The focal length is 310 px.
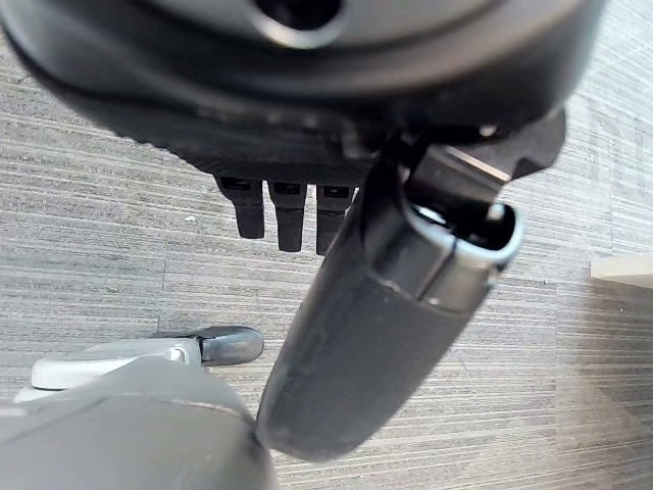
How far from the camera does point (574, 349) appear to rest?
0.874 meters

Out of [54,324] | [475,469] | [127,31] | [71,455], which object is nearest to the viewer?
[127,31]

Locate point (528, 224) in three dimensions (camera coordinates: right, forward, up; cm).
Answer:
(53.1, 86.9, 9.5)

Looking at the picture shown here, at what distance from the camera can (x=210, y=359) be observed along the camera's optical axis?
0.547 meters

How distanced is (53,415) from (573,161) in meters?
1.254

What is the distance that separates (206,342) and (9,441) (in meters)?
0.468

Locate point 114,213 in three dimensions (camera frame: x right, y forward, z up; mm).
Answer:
(-416, 575, 81)

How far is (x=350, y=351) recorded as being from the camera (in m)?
0.069

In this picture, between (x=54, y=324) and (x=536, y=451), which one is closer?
(x=54, y=324)

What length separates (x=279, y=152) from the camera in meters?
0.063

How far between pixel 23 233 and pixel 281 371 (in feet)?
2.291

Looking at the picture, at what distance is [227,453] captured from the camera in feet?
0.397

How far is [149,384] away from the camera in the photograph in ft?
0.609

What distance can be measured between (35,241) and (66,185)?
0.364 ft

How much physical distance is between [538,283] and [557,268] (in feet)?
0.292

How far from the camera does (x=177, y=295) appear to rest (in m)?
0.591

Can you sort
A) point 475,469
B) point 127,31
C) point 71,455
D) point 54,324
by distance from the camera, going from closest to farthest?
point 127,31 < point 71,455 < point 54,324 < point 475,469

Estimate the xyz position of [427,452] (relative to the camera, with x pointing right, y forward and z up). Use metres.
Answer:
(0.201, 0.710, -0.447)

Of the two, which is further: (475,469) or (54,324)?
(475,469)

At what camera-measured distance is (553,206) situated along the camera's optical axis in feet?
2.991

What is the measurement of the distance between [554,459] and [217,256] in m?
0.993

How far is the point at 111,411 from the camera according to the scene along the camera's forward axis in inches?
5.18

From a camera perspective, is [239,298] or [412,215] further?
[239,298]
